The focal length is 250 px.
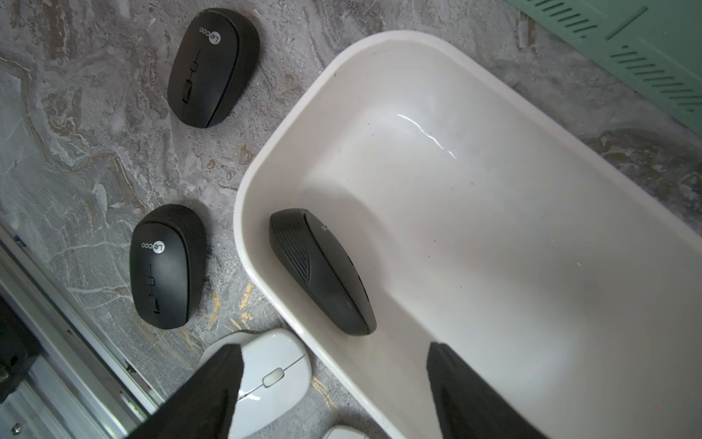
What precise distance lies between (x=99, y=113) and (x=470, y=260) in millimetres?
369

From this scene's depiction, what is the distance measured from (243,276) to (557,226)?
0.818ft

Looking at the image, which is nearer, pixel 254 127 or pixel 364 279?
pixel 364 279

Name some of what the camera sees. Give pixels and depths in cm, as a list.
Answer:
- black mouse (323, 273): 14.4 cm
- storage box (241, 228): 14.8 cm

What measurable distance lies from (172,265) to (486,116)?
0.827 feet

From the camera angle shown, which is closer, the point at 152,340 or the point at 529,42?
the point at 529,42

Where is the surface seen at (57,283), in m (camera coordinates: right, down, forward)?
(-0.279, 0.063, 0.244)

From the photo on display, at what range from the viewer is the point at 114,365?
231 millimetres

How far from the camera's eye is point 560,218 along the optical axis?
178 millimetres

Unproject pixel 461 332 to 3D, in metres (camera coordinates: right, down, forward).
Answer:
(0.095, 0.082, 0.185)

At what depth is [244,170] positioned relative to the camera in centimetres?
22.1

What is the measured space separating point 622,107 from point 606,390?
18.7cm

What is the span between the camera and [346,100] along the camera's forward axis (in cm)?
17.8

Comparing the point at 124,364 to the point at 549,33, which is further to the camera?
the point at 124,364

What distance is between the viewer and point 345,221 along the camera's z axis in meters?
0.203

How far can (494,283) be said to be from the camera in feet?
0.601

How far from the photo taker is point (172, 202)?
23.0 cm

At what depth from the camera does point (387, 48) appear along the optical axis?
5.54 inches
